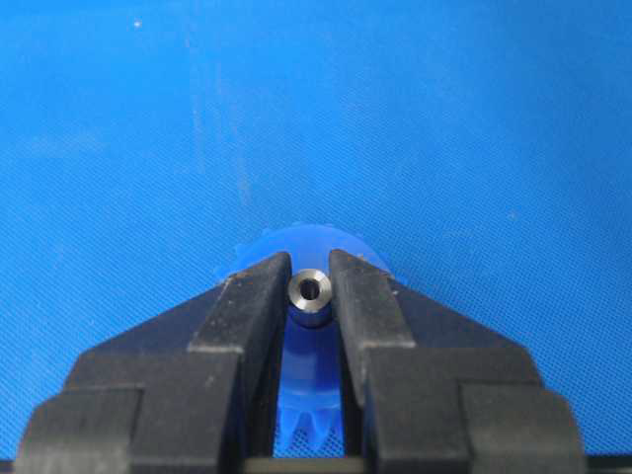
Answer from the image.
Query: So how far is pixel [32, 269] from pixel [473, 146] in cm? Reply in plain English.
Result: About 17 centimeters.
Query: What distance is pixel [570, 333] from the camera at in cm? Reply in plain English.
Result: It's about 22 centimeters away.
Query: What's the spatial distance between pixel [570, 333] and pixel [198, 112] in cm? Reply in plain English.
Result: Close to 16 centimeters.
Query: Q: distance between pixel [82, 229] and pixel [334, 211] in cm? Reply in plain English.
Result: approx 9 centimeters
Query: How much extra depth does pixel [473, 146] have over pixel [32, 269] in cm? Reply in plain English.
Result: By about 4 centimeters.
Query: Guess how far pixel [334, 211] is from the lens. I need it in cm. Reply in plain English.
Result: Its depth is about 23 centimeters.
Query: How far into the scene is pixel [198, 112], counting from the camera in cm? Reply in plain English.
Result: 25 centimeters or so.
